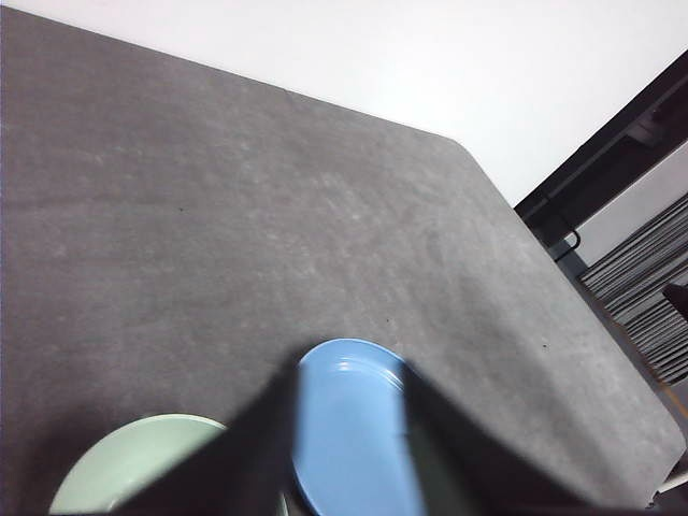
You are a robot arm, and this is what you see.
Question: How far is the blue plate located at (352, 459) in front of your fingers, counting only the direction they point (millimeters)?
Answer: ~224 millimeters

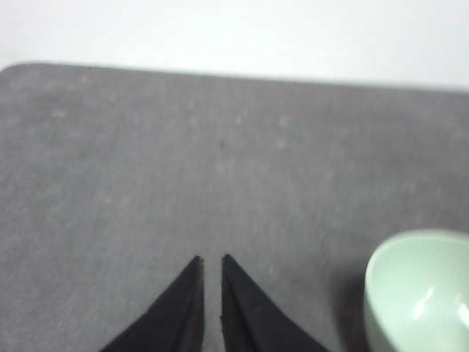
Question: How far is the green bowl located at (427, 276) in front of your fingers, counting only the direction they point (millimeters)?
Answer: ~131 millimeters

